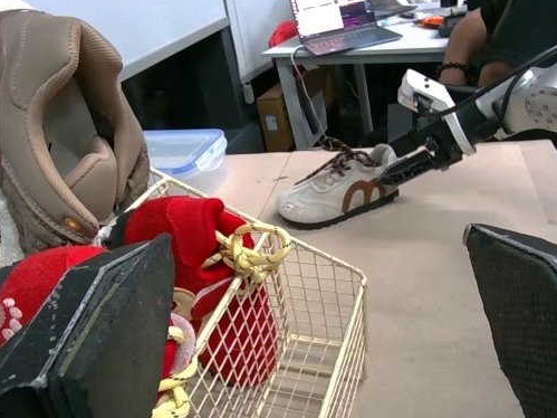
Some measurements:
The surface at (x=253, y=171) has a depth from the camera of 69.1 cm.
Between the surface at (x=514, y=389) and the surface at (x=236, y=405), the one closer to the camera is the surface at (x=514, y=389).
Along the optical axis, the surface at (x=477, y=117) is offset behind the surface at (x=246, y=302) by 15.9 cm.
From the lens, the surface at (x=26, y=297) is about 17.1 cm away.
